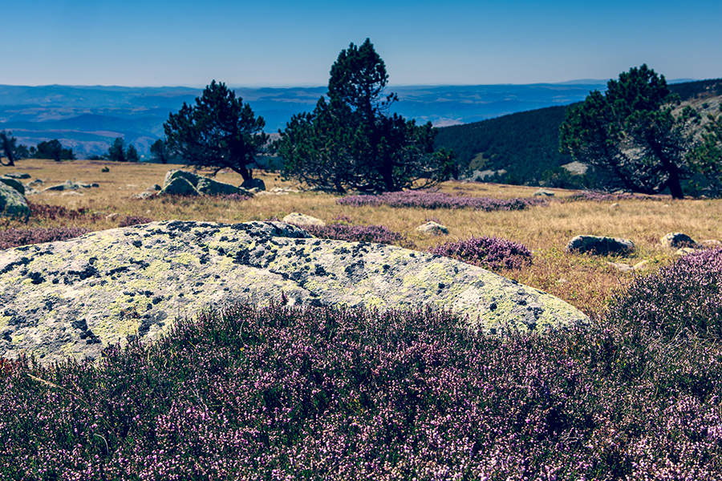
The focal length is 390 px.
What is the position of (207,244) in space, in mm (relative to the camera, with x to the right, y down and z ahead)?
(-2303, 54, 5816)

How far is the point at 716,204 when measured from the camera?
19.3m

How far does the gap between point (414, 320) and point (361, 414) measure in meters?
1.44

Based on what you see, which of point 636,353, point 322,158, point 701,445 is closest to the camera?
point 701,445

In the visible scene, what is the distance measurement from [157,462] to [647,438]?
118 inches

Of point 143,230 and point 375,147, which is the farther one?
point 375,147

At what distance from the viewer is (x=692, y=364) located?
3072mm

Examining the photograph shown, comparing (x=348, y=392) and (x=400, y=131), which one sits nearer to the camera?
(x=348, y=392)

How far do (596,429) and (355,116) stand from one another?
2480cm

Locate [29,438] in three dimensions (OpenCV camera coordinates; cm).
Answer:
(-229, 136, 267)

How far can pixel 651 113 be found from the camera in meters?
25.6

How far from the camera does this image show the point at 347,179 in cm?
2639

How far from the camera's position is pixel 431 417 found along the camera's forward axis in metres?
2.67

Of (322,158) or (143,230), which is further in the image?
(322,158)

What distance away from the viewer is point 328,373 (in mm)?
3098

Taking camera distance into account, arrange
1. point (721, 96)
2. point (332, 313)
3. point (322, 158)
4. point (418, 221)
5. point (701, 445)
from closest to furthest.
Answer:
point (701, 445) < point (332, 313) < point (418, 221) < point (322, 158) < point (721, 96)

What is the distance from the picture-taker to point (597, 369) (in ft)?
10.4

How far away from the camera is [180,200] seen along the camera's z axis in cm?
1791

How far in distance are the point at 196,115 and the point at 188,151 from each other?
2939mm

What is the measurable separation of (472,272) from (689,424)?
2.69 m

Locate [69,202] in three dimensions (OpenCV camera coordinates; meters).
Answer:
(-13.79, -1.80, 18.34)

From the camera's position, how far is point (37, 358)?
376 centimetres

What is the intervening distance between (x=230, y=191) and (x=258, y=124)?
12.5 metres
